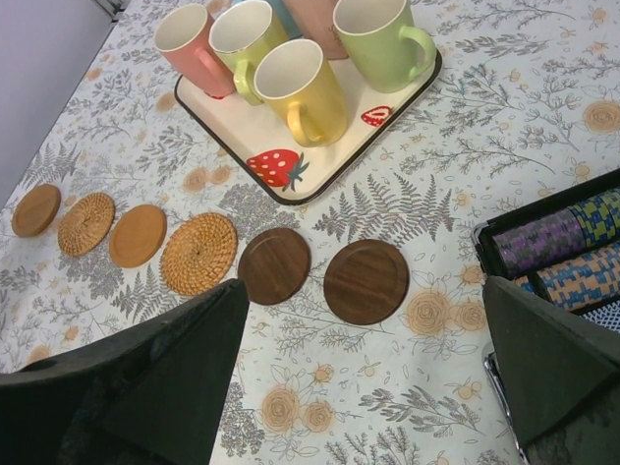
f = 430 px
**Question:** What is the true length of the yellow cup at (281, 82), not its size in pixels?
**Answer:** 4.6 inches.

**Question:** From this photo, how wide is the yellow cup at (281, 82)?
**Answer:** 3.0 inches.

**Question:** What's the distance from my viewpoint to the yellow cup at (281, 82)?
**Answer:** 18.5 inches.

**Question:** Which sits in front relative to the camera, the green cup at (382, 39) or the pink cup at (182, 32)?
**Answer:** The green cup.

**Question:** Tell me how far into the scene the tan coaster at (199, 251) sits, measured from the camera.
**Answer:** 20.3 inches.

